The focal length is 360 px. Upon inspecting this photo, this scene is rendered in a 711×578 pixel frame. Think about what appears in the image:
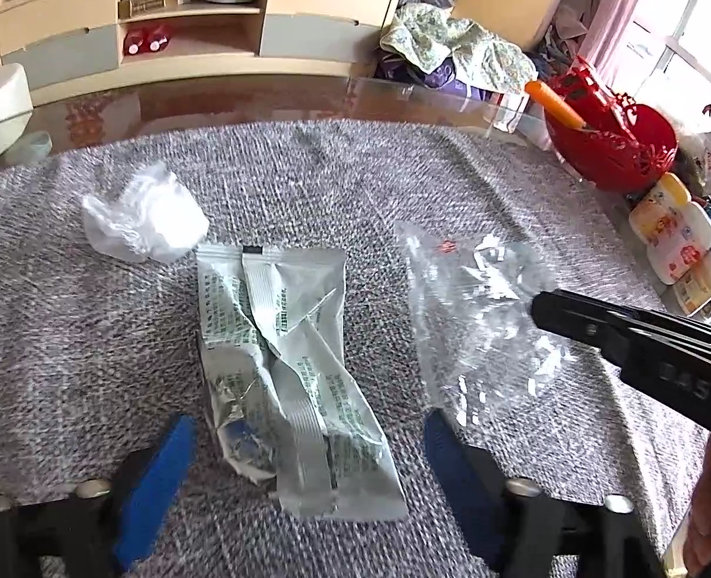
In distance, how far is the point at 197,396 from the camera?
126 millimetres

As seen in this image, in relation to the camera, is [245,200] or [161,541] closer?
[161,541]

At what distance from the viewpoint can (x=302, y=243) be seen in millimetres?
185

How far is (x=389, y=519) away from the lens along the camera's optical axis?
0.389 feet

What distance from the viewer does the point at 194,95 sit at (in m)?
0.266

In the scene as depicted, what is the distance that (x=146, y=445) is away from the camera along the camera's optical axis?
108mm

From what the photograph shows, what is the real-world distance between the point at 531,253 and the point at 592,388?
0.342 feet

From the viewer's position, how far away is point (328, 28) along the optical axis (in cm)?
109.2

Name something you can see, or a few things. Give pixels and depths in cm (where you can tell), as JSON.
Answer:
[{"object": "white crumpled plastic wad", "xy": [146, 218], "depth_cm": 13.1}, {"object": "crumpled silver-green wrapper", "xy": [287, 377], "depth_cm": 12.9}, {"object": "clear plastic bag", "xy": [476, 318]}]

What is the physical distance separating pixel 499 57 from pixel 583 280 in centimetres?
145.7

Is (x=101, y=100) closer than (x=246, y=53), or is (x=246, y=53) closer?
(x=101, y=100)

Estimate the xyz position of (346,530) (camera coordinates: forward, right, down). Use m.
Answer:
(0.112, -0.001, 0.088)

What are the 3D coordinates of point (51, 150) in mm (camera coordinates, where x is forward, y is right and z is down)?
(187, -222, -113)

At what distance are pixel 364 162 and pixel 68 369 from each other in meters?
0.218

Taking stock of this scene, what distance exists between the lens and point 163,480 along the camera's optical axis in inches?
3.00

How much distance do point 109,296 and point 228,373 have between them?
7.0 centimetres

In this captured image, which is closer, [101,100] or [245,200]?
[245,200]

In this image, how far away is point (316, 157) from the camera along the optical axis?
0.233m
